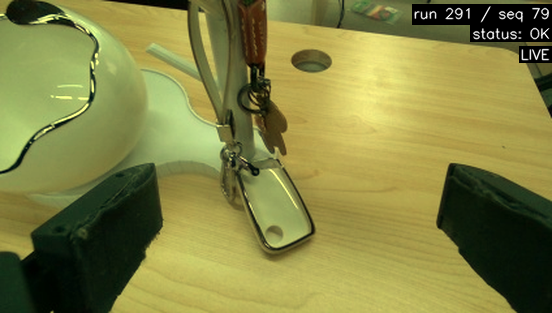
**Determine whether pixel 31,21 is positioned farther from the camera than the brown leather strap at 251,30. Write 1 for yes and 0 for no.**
1

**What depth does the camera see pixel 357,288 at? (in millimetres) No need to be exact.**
About 186 mm.

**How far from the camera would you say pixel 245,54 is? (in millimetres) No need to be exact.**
About 162 mm.

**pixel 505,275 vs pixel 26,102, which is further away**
Pixel 26,102.

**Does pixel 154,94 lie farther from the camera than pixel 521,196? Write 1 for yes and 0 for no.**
1

